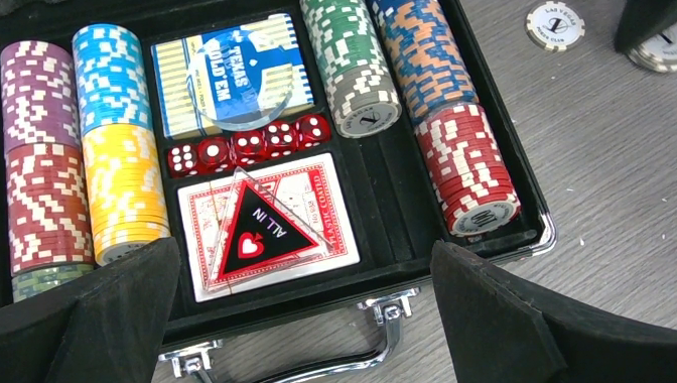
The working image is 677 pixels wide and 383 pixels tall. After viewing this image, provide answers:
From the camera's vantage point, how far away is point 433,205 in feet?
0.817

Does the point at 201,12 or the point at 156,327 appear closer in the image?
the point at 156,327

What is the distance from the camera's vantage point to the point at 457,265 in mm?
125

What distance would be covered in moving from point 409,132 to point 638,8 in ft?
0.552

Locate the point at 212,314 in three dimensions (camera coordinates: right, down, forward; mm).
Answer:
(-63, 61, 211)

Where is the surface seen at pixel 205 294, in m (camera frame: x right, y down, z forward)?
(-0.071, 0.055, 0.226)

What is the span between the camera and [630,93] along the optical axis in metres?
0.303

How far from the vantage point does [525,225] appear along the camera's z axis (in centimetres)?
24.4

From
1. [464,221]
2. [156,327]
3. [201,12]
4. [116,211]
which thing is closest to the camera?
[156,327]

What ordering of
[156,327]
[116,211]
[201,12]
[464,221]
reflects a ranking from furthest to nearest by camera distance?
[201,12] → [464,221] → [116,211] → [156,327]

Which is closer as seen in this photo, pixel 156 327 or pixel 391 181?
pixel 156 327

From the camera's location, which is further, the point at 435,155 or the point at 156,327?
the point at 435,155

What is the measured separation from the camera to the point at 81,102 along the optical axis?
23.8 centimetres

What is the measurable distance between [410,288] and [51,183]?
0.643 feet

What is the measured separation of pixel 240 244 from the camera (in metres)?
0.228

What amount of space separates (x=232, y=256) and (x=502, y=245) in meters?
0.141

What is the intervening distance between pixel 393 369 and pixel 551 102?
0.201m

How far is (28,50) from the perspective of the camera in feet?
0.794

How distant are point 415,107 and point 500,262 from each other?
0.096m

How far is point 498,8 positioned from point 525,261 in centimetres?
18.1

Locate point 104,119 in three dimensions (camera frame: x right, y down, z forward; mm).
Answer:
(-128, -39, 231)

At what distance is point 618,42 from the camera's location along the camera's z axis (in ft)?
0.998

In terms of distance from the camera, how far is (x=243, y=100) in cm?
25.2
